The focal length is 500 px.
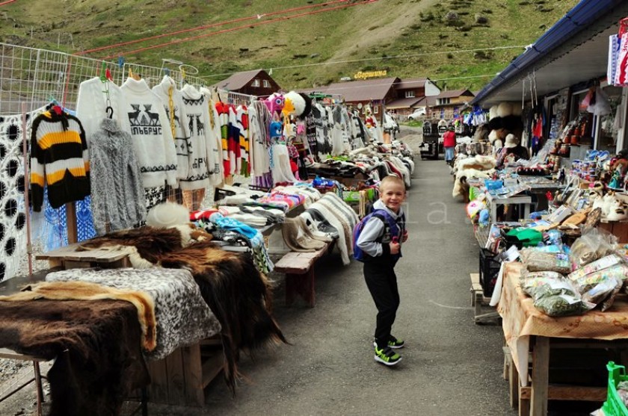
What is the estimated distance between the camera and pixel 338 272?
7371mm

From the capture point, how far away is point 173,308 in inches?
134

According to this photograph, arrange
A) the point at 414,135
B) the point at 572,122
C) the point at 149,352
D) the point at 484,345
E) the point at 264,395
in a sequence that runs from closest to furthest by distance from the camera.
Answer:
the point at 149,352, the point at 264,395, the point at 484,345, the point at 572,122, the point at 414,135

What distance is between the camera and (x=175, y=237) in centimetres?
448

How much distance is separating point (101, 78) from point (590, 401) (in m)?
4.77

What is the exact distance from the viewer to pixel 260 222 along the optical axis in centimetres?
582

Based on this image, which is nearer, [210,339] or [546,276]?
[546,276]

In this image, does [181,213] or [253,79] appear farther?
[253,79]

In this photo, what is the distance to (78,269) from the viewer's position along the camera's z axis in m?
3.82

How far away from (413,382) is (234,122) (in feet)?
14.6

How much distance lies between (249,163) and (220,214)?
2.26m

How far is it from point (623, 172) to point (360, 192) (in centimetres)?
496

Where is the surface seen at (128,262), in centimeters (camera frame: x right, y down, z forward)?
(-148, 44, 401)

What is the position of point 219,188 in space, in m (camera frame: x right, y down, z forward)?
(-1.34, -0.28, 7.12)

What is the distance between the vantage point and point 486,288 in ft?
17.0

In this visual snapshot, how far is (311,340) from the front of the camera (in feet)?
16.5

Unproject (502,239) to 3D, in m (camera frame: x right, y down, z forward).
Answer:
(1.93, 0.32, 5.14)

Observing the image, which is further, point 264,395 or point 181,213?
point 181,213

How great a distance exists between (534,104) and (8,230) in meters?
14.8

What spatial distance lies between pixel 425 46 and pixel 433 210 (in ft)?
216

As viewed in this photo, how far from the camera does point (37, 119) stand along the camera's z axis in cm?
394

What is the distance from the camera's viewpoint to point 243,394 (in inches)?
157

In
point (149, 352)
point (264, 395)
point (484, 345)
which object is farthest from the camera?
point (484, 345)
